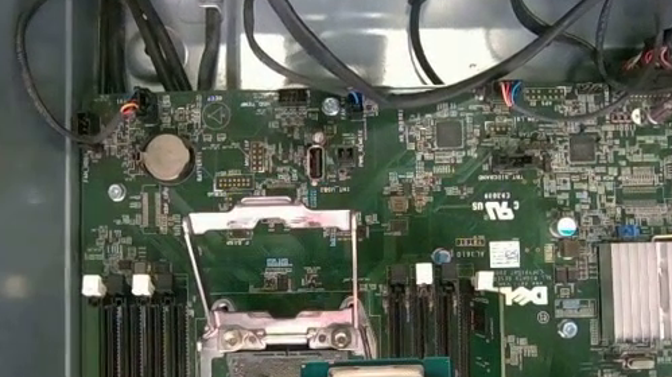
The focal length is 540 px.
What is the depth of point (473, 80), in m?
0.225
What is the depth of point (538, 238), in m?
0.231
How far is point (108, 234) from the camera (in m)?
0.233
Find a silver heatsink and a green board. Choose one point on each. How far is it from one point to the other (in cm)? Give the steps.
Silver heatsink: at (660, 298), depth ≈ 21.8 cm
Green board: at (467, 183), depth ≈ 23.3 cm
Difference in the image plane ≈ 9.0 cm
Depth difference = 23.3 - 21.8 = 1.5 cm
Total distance = sqrt(difference in the image plane^2 + depth difference^2) = sqrt(9.0^2 + 1.5^2) = 9.1 cm
